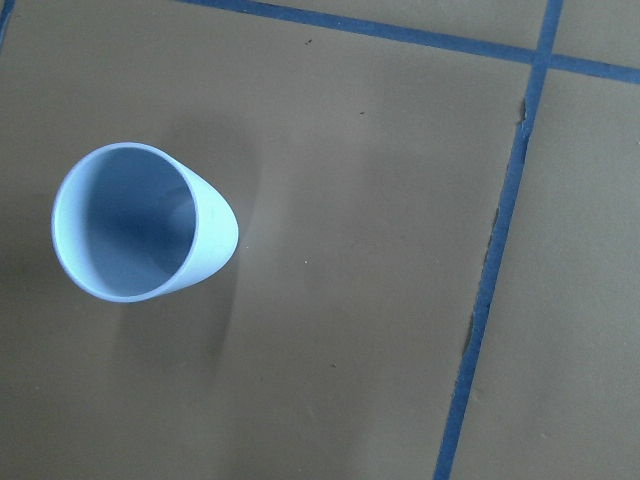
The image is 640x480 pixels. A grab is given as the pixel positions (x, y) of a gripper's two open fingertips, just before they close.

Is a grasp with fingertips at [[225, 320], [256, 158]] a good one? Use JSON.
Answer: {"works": false, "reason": "slips"}

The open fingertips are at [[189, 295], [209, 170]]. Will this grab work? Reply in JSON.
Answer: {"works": true}

